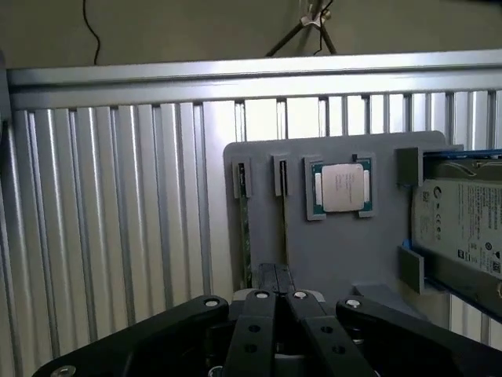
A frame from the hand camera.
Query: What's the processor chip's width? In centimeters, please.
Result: approx. 3.8 cm
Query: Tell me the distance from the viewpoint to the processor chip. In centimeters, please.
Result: approx. 27.6 cm
